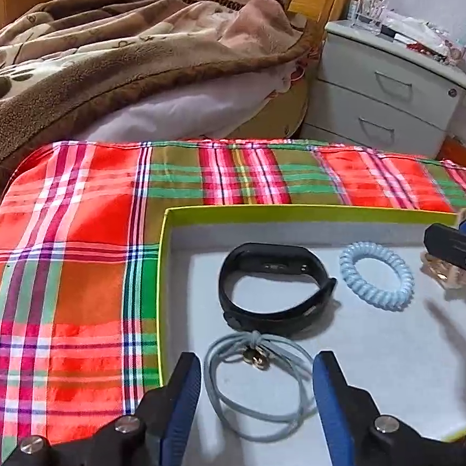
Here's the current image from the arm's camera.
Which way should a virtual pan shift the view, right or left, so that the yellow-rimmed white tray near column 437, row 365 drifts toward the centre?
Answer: Right
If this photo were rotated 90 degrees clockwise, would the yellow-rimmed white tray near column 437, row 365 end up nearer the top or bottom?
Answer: Bottom
